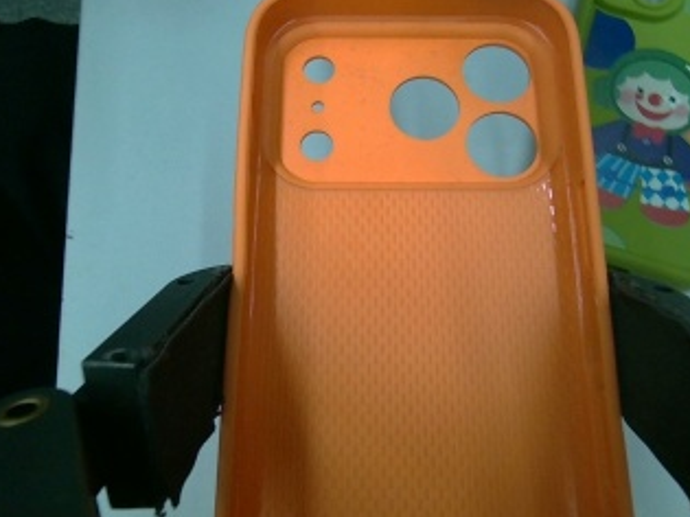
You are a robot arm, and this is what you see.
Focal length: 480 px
how far away is the point at column 281, row 242 from the camera in this shot
(Unit: mm) Answer: It's 93 millimeters away.
How far from the camera would you say the point at column 351, row 434 is (mm)? Answer: The depth is 84 millimeters.
Which sits closer to the camera, the point at column 559, row 128 or the point at column 77, row 193, in this frame? Answer: The point at column 559, row 128 is the nearer one.
How far away does the point at column 581, row 423 sit from the point where this was shot (mm)? Answer: Depth: 82 millimeters.
Estimate, in the real 3D scene, the distance from the point at column 351, row 434 to the point at column 559, row 128. (Unit: mm) Answer: It comes to 72 millimeters.
Guess how far the point at column 546, row 217 is from the lens. (Unit: mm) Answer: It's about 93 millimeters away.
Distance, the point at column 77, row 193 to the point at column 581, row 423 (mm)? Answer: About 194 millimeters apart.
